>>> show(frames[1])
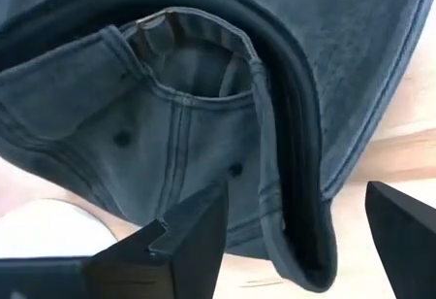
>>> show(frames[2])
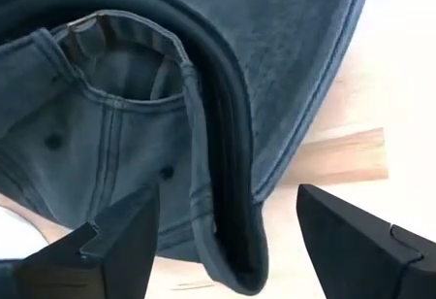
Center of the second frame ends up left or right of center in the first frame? right
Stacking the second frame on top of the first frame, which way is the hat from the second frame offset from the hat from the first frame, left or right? left
